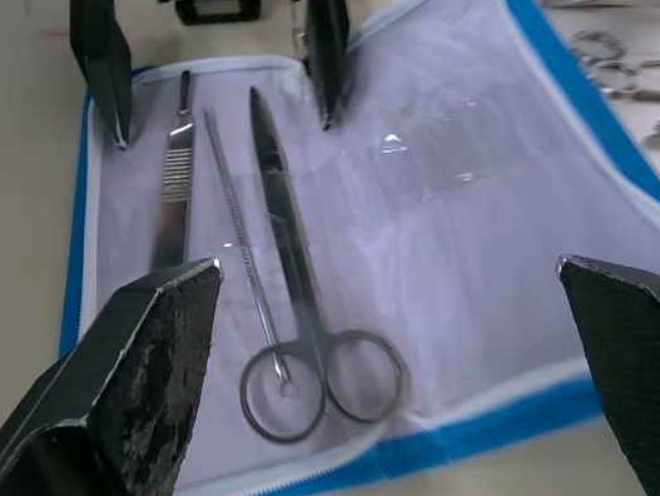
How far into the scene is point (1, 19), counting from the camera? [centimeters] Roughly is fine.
Close to 23 cm.
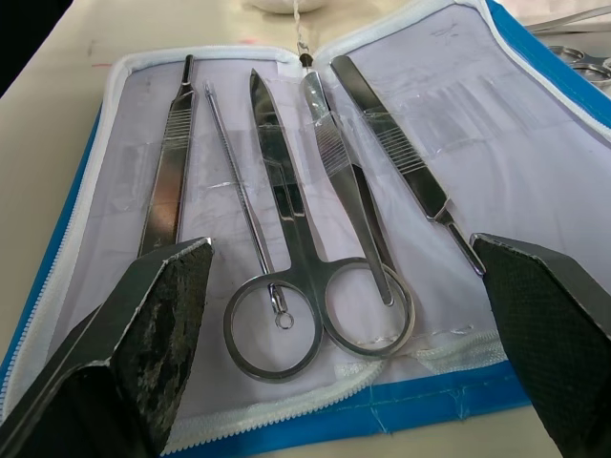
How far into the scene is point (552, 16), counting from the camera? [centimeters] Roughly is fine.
Close to 20 cm.
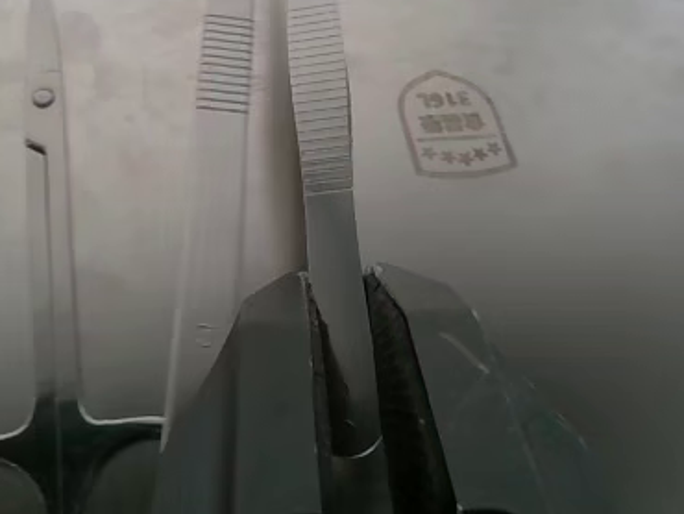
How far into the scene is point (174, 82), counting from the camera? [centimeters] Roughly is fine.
Close to 13 cm.
